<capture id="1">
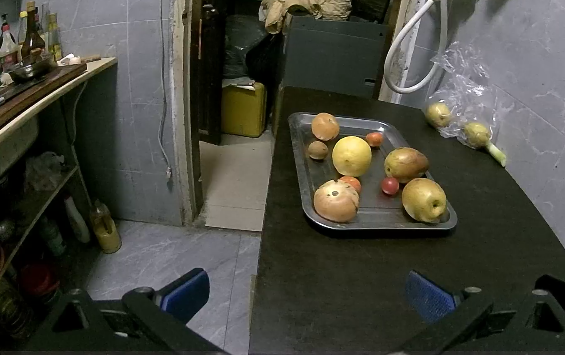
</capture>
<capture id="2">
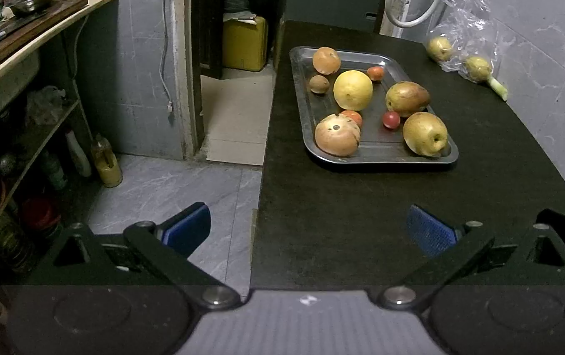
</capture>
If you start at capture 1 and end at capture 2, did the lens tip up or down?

down

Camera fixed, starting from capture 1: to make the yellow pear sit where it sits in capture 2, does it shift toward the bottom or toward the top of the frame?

toward the top

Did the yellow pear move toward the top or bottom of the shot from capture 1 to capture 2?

top

